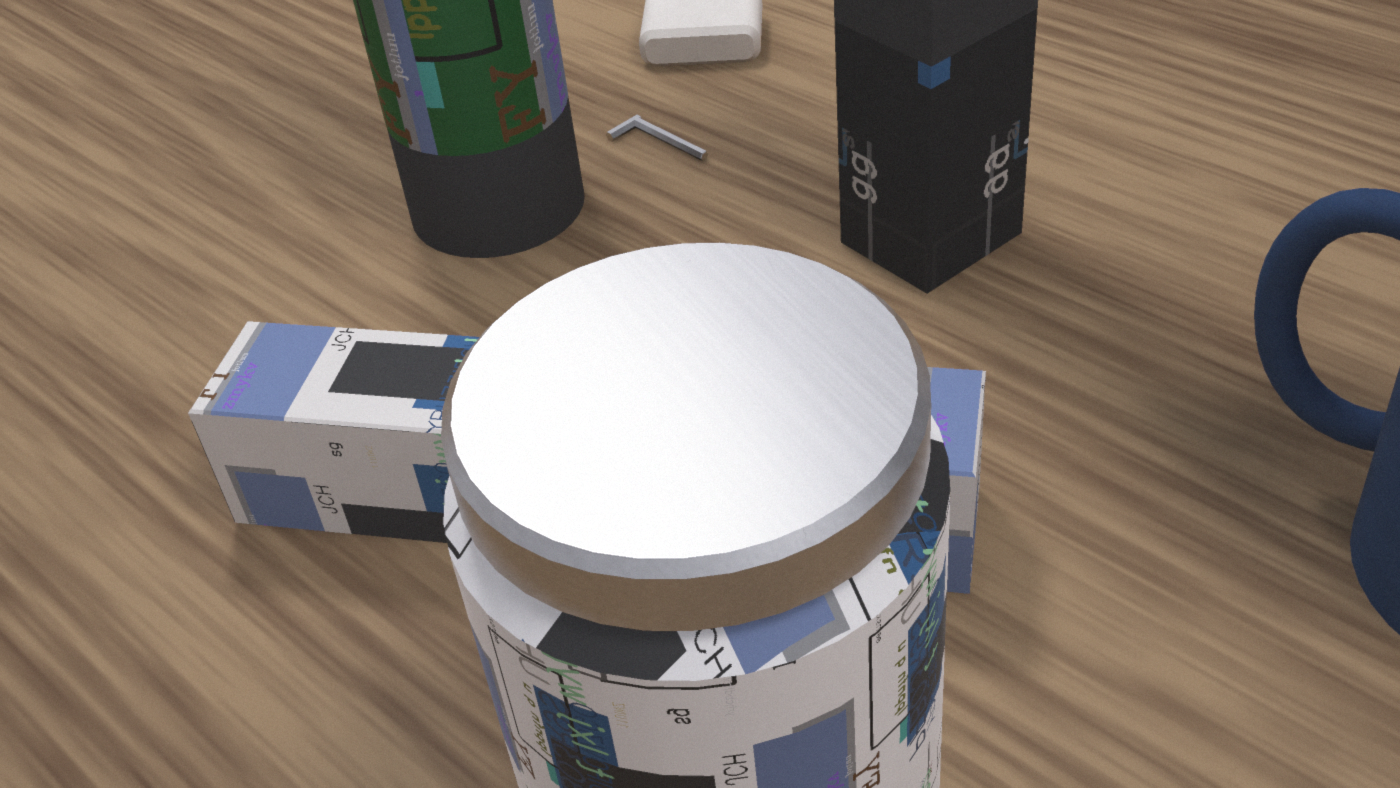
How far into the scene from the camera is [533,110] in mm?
469

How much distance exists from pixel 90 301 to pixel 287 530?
14.1 centimetres

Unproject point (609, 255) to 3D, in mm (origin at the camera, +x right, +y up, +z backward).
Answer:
(-30, 45, -491)

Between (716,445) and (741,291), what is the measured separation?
0.036 meters

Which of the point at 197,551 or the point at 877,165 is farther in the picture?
the point at 877,165

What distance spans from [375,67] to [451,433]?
0.881 ft

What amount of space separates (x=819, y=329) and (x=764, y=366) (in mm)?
12

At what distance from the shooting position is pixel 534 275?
48.7 centimetres

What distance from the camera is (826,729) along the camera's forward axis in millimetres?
227

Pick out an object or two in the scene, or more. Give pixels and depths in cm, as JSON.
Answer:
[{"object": "jar", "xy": [703, 527], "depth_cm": 20.6}]

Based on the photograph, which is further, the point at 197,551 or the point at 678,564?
the point at 197,551

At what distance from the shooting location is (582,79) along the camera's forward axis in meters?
0.576

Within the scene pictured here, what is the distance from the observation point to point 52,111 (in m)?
0.593

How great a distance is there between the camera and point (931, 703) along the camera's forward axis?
9.99 inches

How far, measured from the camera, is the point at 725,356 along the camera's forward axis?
232 mm

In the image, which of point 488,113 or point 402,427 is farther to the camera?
point 488,113

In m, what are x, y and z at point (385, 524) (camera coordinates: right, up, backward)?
(-0.084, -0.035, -0.401)

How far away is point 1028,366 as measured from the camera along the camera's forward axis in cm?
43.4
